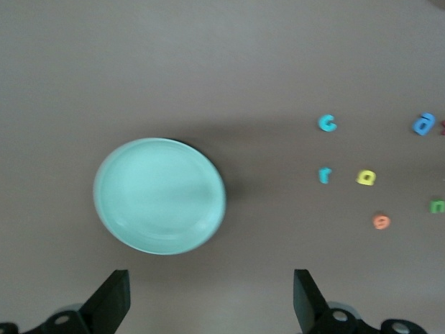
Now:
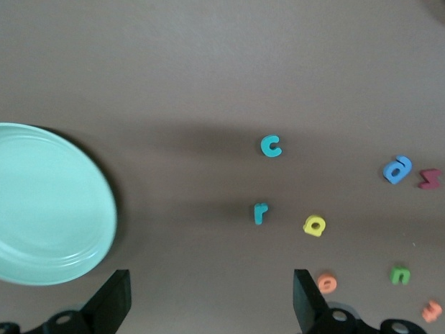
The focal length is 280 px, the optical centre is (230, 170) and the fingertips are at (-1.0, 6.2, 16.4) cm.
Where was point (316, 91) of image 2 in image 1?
[354, 75]
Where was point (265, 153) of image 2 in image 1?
[323, 129]
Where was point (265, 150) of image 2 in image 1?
[323, 127]
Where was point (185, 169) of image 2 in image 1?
[265, 151]
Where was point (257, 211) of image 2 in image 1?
[322, 174]
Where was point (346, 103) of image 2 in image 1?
[377, 80]
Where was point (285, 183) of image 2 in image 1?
[340, 149]
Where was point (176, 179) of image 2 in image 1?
[260, 160]
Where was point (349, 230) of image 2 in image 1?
[393, 177]
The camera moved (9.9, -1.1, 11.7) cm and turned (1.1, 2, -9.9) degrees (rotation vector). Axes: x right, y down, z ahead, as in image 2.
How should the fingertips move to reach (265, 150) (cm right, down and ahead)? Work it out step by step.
Match in image 1: (323, 127)
Lens distortion: small
With the camera's turn undone = (323, 127) rotated by (-1.1, -2, 9.9) degrees = (318, 148)
Shift in x = 318 − 265 = 53 px
Pixels from centre = 318 − 230 = 88 px
Depth = (focal length × move right − pixels from centre × move ahead) ÷ shift = (280 × 9.9 − 88 × 11.7) ÷ 53 = (2772 − 1029.6) ÷ 53 = 1742.4 ÷ 53 = 32.9 cm
Right of the camera = (x − centre x) × depth ÷ focal length = (265 − 230) × 32.9 ÷ 280 = 4.1 cm
Down from the camera = (y − centre y) × depth ÷ focal length = (150 − 170) × 32.9 ÷ 280 = -2.4 cm
From the fingertips = (right, down, depth) − fingertips = (4.1, -2.4, 32.9) − (-1.0, 6.2, 16.4) = (5.1, -8.6, 16.5) cm
Would closing now pinch that exact spot? no
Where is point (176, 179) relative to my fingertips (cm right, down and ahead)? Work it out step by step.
Match in image 1: (260, 160)
Lens distortion: small
With the camera's turn undone = (260, 160) rotated by (-1.1, -2, 9.9) degrees = (251, 170)
Shift in x = 251 − 176 = 75 px
Pixels from centre = 251 − 230 = 21 px
Depth = (focal length × move right − pixels from centre × move ahead) ÷ shift = (280 × 9.9 − 21 × 11.7) ÷ 75 = (2772 − 245.7) ÷ 75 = 2526.3 ÷ 75 = 33.7 cm
Right of the camera = (x − centre x) × depth ÷ focal length = (176 − 230) × 33.7 ÷ 280 = -6.5 cm
Down from the camera = (y − centre y) × depth ÷ focal length = (179 − 170) × 33.7 ÷ 280 = 1.1 cm
From the fingertips = (right, down, depth) − fingertips = (-6.5, 1.1, 33.7) − (-1.0, 6.2, 16.4) = (-5.5, -5.1, 17.3) cm
Would closing now pinch that exact spot? no
